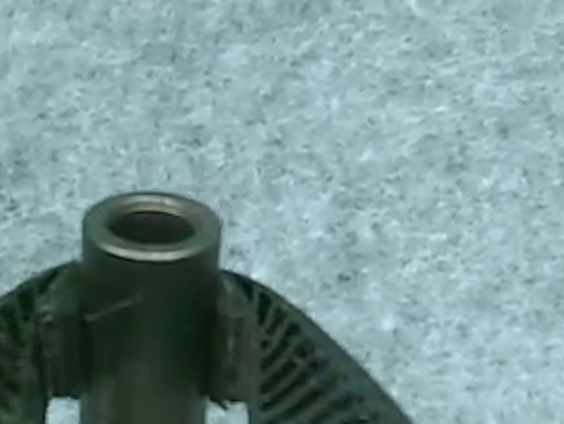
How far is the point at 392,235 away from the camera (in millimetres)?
169

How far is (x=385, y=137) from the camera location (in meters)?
0.17

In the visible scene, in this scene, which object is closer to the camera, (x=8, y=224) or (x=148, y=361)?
(x=148, y=361)

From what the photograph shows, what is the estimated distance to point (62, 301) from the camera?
0.12m

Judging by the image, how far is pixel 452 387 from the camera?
17.3 cm

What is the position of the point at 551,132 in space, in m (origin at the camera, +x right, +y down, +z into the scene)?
(0.052, -0.016, 0.170)

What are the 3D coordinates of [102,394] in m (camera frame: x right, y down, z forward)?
(-0.025, 0.025, 0.119)

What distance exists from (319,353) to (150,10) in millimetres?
81

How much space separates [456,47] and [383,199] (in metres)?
0.03

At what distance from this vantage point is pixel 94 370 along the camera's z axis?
11.8 cm

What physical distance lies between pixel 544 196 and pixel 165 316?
8.9 cm

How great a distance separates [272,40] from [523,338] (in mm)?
76

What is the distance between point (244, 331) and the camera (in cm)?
11.6

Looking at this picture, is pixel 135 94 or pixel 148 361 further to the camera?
pixel 135 94

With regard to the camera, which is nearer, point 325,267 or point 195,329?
point 195,329

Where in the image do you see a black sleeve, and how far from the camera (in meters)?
(147, 385), 0.118 meters

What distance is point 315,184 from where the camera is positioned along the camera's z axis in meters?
0.17

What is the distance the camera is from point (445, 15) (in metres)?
0.17
